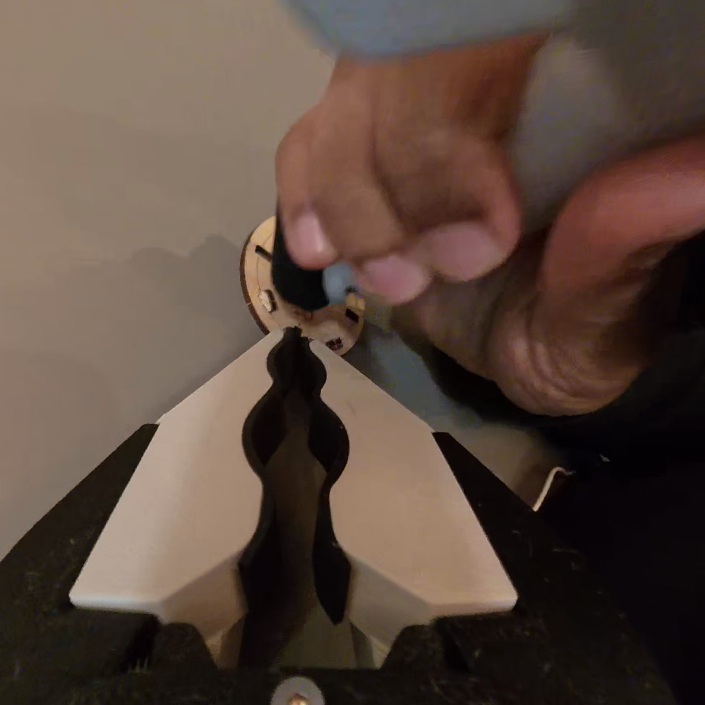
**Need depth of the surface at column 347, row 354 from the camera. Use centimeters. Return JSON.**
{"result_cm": 18}

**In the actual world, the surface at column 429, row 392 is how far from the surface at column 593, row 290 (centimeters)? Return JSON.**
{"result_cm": 13}

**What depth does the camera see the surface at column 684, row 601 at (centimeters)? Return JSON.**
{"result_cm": 19}

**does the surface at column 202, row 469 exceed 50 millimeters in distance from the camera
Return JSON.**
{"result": true}

